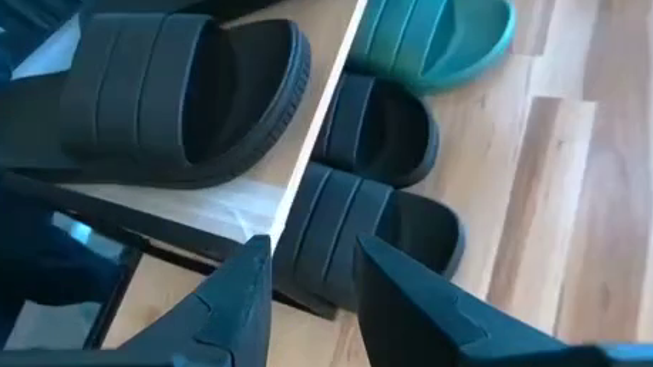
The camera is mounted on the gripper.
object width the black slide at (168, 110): 10.2 centimetres
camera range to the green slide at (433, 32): 39.3 centimetres
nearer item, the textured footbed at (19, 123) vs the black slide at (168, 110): the black slide
